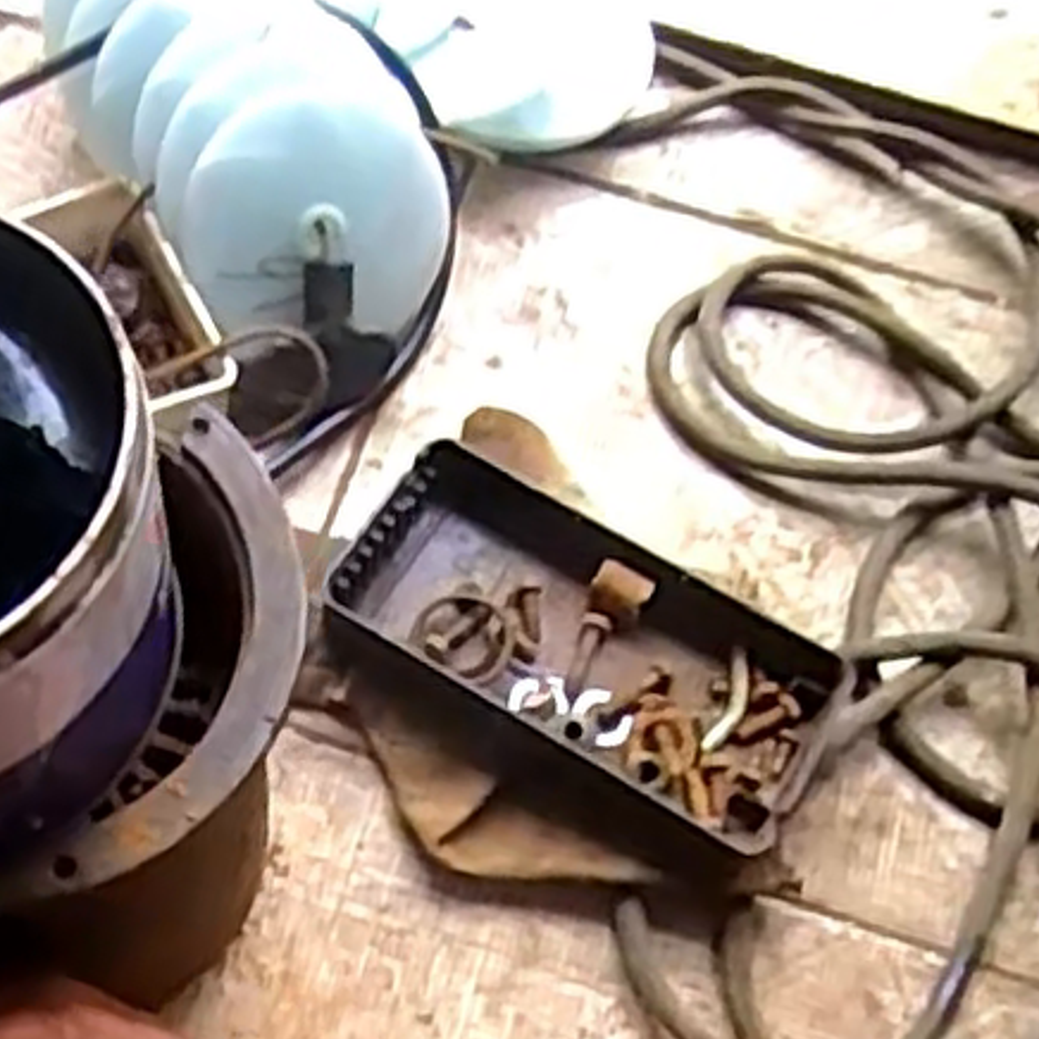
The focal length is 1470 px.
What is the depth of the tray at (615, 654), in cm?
54.6
